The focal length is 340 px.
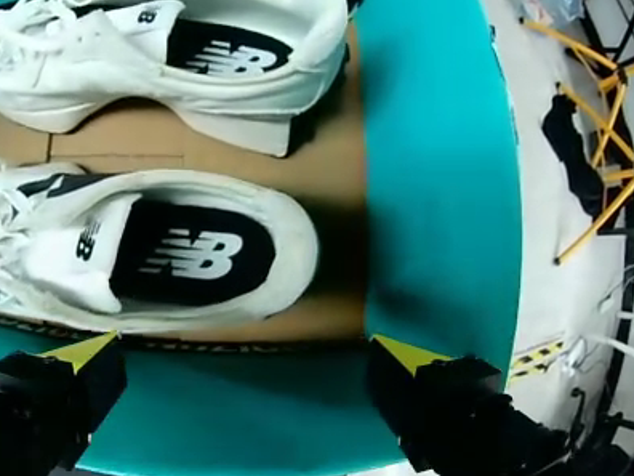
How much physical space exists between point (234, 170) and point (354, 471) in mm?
203

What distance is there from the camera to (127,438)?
0.319 feet

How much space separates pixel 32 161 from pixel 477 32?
30.7 cm

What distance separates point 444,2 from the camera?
0.457ft

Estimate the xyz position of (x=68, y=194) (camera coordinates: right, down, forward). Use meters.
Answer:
(-0.119, -0.020, 0.130)

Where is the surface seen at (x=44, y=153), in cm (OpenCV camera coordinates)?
(-20.8, -6.6, 19.4)

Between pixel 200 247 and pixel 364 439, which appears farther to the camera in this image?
pixel 200 247

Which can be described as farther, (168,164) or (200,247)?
(168,164)

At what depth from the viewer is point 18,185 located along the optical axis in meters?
0.14

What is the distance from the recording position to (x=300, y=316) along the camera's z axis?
0.802 ft

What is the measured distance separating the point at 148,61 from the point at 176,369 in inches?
6.70

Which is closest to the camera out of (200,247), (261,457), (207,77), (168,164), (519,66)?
(261,457)

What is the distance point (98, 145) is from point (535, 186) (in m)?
1.67

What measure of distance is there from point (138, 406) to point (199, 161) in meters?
0.17

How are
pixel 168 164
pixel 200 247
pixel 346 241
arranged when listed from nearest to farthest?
pixel 200 247
pixel 168 164
pixel 346 241

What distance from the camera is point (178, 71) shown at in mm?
142

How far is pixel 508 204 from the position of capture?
12.2 cm

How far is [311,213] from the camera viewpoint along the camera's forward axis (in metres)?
0.25

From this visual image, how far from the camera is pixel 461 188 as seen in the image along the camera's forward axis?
0.486ft

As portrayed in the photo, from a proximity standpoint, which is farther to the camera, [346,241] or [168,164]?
[346,241]

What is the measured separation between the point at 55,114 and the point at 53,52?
0.08 m

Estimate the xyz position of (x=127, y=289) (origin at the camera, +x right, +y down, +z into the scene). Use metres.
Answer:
(-0.107, 0.031, 0.171)

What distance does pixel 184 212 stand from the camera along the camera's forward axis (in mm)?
184
